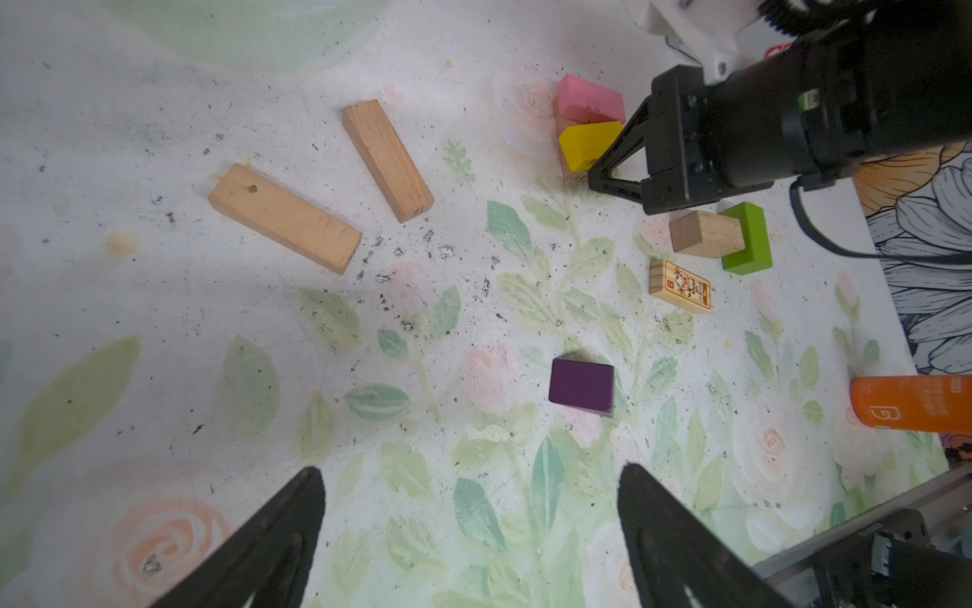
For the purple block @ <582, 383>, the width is 4.2 cm.
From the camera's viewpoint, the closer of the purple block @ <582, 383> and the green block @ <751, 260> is the purple block.
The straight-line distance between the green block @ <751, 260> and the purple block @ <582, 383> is 23.0 cm.
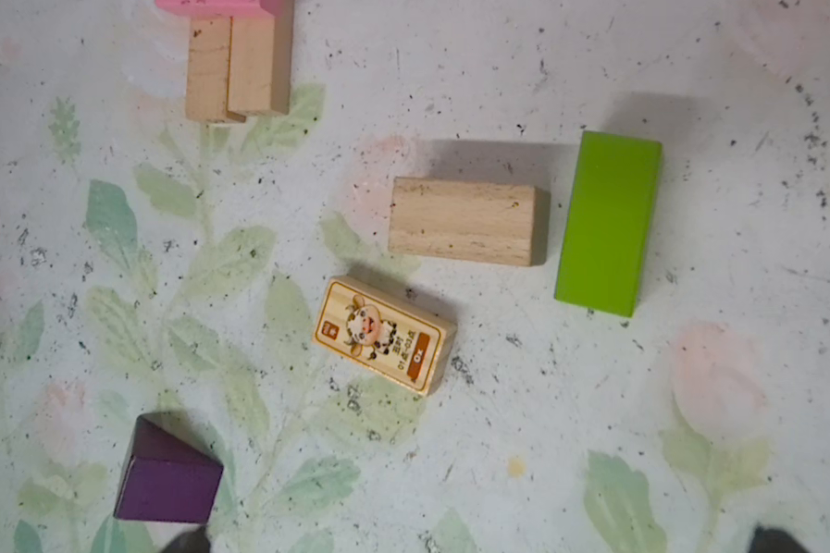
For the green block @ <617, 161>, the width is 2.9 cm.
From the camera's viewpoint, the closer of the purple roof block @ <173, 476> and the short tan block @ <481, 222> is the short tan block.
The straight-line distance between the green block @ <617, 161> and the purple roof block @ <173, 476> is 24.6 cm.
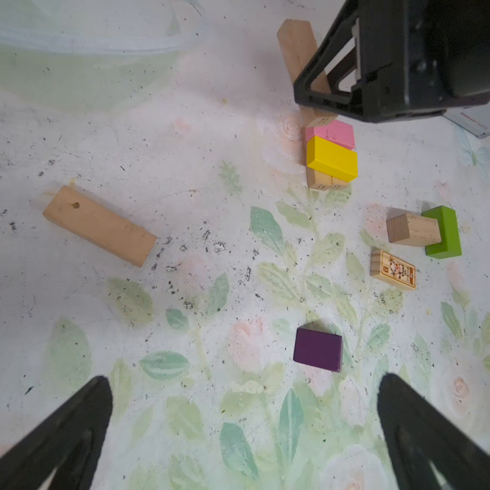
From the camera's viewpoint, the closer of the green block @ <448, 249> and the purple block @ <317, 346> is the purple block.
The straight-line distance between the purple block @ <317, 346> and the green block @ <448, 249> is 23.2 cm.
